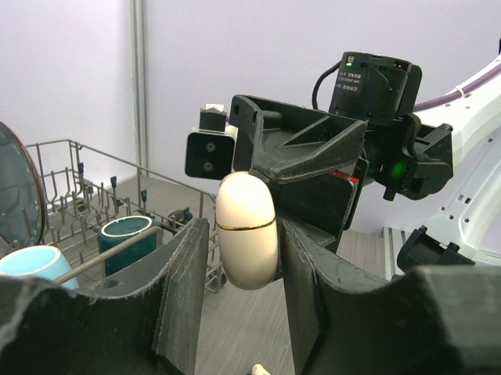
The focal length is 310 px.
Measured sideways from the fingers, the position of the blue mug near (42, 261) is 21.5 cm left.
